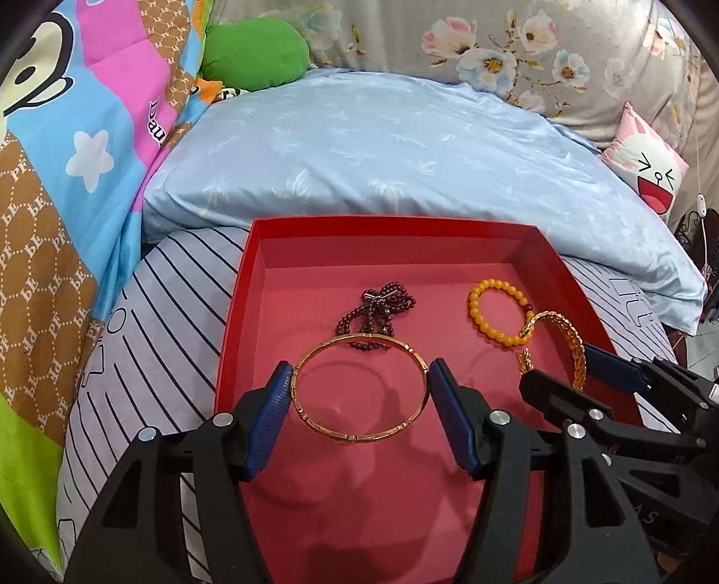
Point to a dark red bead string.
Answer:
(382, 309)

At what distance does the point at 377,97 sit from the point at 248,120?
0.312m

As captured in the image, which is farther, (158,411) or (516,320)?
(516,320)

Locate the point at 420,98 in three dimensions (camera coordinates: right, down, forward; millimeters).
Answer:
(153, -486, 565)

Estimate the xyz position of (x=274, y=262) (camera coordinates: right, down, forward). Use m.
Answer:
(-0.065, -0.023, 0.207)

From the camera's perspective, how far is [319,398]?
0.153m

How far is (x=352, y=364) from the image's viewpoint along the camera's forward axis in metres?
0.169

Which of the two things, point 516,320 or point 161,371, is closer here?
point 161,371

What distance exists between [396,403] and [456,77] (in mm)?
1023

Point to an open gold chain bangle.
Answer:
(571, 337)

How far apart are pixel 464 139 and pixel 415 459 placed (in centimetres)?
43.5

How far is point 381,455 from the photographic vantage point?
0.439 ft

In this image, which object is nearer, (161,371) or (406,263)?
(161,371)

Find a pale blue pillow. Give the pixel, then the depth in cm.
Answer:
[382, 147], 30.5 cm

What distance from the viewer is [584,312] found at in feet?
0.518

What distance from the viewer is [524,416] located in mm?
148

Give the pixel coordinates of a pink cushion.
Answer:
[643, 164]

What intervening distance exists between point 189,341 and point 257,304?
58mm

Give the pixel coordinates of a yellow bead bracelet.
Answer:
(473, 309)

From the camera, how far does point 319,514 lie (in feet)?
0.357

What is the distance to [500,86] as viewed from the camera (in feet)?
2.289

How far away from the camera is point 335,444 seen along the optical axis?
0.446ft

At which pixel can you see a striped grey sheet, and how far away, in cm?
[169,314], 17.8 cm
